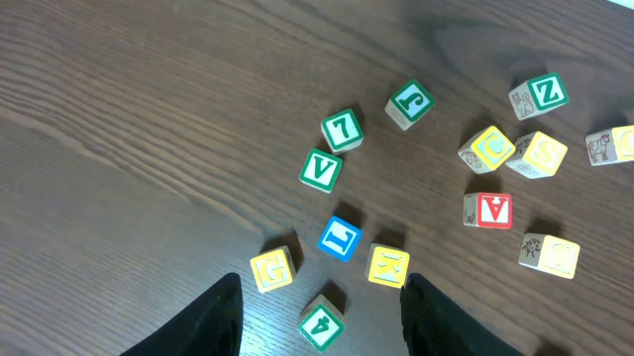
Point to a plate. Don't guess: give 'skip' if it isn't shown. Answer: skip
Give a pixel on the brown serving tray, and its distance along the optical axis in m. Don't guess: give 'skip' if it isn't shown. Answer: skip
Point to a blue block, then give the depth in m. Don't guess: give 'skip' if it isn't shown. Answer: (340,237), 0.272 m
